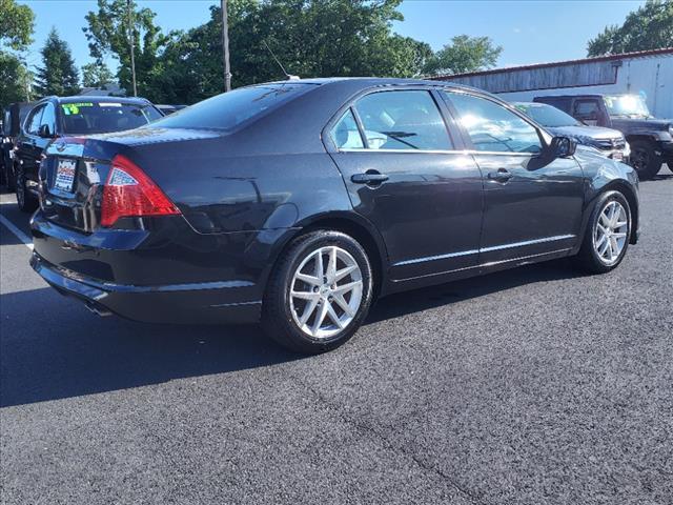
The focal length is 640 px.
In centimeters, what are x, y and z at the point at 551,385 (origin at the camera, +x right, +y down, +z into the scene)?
(111, 68, 329)

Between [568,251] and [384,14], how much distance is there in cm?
3478

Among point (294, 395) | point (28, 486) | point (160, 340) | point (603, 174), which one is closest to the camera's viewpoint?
point (28, 486)

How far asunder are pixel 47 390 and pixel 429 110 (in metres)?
2.91

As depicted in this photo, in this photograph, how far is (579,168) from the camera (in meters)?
5.07

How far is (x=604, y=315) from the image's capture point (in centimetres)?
436

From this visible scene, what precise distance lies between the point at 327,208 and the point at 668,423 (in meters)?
1.99

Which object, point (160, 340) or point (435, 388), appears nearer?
point (435, 388)

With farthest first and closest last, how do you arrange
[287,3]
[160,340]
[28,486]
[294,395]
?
[287,3], [160,340], [294,395], [28,486]

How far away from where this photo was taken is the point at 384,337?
4074mm

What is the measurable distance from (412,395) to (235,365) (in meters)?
1.07

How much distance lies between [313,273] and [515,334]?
1362 mm

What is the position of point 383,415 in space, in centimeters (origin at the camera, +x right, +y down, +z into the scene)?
(22, 77, 303)

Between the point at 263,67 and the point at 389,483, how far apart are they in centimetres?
3612

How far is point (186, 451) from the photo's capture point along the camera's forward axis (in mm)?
2764

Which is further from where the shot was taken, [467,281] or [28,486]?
[467,281]

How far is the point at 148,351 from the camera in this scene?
3941 mm

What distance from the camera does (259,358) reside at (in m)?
3.78

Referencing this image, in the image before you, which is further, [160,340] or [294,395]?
[160,340]

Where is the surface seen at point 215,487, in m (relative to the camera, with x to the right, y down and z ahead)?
(-0.47, 0.91, 2.49)

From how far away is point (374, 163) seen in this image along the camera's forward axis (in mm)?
3902

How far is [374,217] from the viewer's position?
387 cm

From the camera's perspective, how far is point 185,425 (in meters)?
3.00
